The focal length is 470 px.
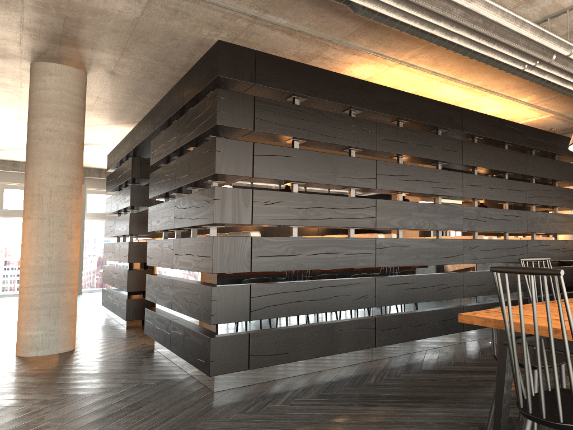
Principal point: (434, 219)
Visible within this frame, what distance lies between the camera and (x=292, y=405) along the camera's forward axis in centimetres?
327

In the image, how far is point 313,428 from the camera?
2.86m

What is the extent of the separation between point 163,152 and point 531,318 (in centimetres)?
453

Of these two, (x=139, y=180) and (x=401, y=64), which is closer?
(x=401, y=64)

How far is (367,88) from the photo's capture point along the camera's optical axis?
15.1 feet

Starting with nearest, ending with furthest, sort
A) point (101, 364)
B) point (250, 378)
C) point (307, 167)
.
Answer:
point (250, 378)
point (307, 167)
point (101, 364)

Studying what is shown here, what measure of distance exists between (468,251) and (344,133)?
2014mm

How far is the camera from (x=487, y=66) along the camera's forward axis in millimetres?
5150

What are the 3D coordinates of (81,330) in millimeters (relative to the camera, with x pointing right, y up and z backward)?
(-4795, -1503, -6345)

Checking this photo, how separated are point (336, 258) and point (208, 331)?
1181 millimetres

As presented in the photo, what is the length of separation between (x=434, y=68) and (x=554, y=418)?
4261 millimetres

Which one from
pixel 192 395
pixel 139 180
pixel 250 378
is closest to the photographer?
pixel 192 395

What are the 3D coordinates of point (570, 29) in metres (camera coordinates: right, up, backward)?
(1.25, 1.75, -4.28)

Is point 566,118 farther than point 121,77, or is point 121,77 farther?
point 566,118

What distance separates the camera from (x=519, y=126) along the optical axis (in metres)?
6.19

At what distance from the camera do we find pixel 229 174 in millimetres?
3675

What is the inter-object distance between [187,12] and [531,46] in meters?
2.91

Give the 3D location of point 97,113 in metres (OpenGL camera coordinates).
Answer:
(-5.00, 1.57, -6.90)

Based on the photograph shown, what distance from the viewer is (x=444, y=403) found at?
10.8 ft

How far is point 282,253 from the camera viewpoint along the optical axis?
12.9 ft

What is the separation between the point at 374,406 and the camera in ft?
10.6

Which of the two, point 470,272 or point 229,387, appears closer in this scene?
point 229,387

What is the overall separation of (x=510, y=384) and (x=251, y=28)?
3793mm
